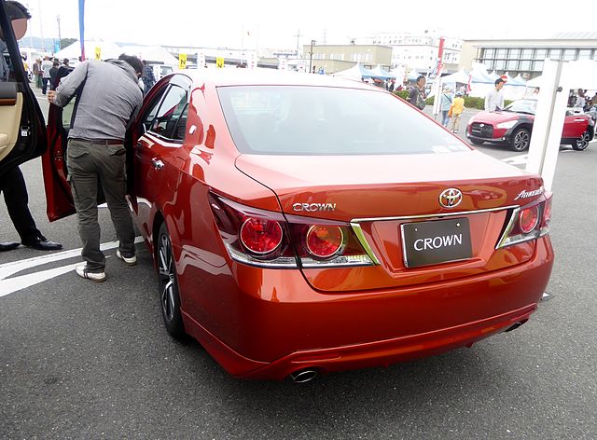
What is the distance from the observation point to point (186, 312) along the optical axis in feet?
8.12

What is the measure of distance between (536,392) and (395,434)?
0.88m

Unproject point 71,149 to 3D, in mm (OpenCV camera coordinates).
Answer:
(-1634, -507, 3572)

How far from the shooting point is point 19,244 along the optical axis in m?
4.45

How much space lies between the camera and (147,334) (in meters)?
3.00

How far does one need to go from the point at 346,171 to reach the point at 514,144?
499 inches

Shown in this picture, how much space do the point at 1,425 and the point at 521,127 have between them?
1365 centimetres

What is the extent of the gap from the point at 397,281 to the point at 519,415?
104 centimetres

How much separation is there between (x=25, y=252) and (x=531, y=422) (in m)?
4.07

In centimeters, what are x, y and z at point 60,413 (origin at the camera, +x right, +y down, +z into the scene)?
(-108, 88, 225)

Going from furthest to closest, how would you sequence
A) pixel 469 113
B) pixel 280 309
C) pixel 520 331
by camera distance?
1. pixel 469 113
2. pixel 520 331
3. pixel 280 309

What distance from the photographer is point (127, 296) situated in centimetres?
353

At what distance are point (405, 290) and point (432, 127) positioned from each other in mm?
1384

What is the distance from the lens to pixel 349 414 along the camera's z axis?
2.34 m

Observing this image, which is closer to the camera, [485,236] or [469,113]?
[485,236]

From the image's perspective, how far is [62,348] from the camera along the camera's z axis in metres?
2.82

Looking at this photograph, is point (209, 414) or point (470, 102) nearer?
point (209, 414)

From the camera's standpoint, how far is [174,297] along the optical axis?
9.15ft

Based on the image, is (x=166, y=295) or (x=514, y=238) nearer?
(x=514, y=238)

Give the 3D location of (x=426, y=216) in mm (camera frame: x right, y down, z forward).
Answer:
(519, -13, 2010)

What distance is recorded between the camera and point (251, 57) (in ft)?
80.8

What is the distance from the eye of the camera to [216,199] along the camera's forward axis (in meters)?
2.05

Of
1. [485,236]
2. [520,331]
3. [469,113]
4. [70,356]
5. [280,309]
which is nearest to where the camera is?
[280,309]
